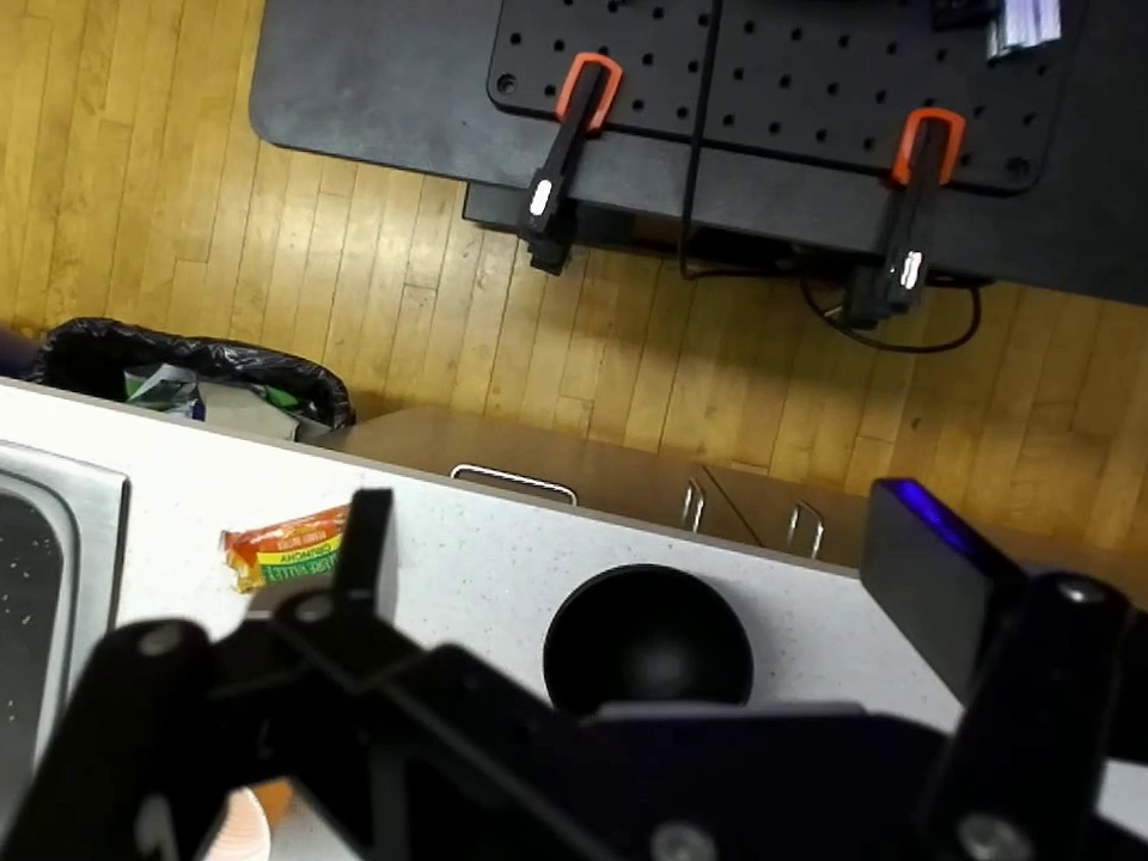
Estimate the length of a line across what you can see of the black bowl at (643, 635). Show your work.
Physical size ~ 12.1 cm
Edge pixels: (544, 645), (743, 628)
Apparent size = sqrt((743 - 544)**2 + (645 - 628)**2) = 200 px
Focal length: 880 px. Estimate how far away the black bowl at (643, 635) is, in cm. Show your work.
Depth = focal length * physical size / apparent size = 880 * 12.1 / 200 = 53.2 cm
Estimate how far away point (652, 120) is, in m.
0.53
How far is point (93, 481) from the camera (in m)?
0.64
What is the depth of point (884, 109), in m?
0.51
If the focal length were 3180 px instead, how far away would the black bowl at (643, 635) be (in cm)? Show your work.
Depth = focal length * physical size / apparent size = 3180 * 12.1 / 200 = 192.4 cm
